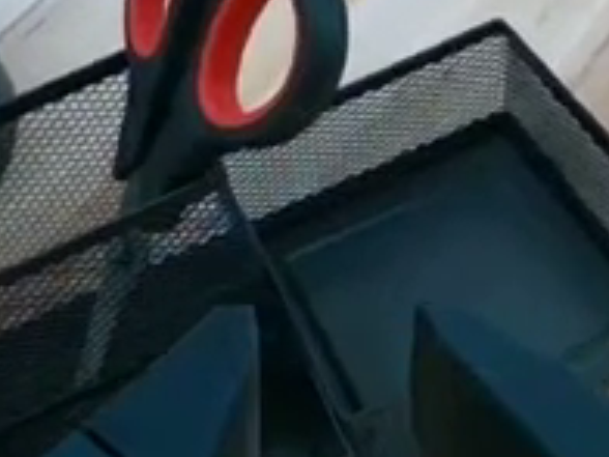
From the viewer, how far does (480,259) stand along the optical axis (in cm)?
32.7

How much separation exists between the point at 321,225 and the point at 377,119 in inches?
1.62

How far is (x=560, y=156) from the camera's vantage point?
0.325 metres

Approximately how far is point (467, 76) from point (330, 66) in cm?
14.7

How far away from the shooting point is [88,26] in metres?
0.428

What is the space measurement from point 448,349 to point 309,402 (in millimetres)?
210

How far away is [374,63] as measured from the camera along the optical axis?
0.387 meters

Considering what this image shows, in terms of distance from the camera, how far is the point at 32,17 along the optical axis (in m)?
0.438

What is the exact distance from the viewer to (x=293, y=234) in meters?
0.345

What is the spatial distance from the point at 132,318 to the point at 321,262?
0.085 m

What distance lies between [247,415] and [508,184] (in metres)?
0.269

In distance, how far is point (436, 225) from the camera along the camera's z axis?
0.337 meters

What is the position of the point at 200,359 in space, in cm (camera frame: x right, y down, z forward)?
(-0.9, 1.1, 8.9)

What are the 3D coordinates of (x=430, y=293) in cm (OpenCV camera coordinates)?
(3.9, 2.0, 32.3)

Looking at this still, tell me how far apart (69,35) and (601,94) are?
220mm

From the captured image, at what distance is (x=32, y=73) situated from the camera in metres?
0.417

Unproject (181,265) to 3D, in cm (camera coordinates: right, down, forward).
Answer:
(-3.2, 0.9, 26.2)

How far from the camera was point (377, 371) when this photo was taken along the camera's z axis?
1.019ft
